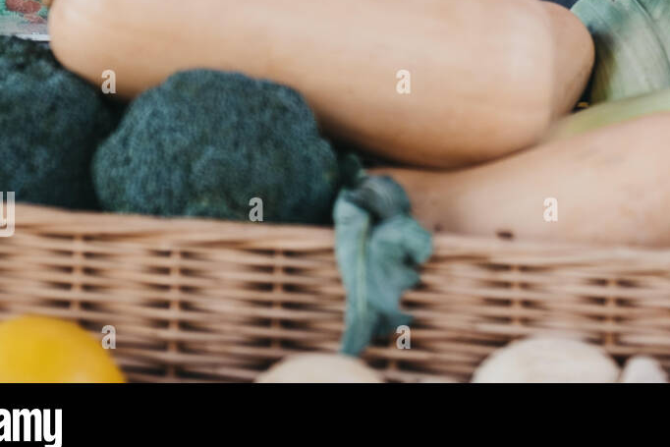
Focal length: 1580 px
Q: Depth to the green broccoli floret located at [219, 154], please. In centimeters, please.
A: 70.7 centimeters
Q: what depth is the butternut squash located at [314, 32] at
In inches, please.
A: 30.8 inches
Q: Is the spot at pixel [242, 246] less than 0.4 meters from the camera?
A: no
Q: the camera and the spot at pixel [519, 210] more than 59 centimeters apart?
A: yes
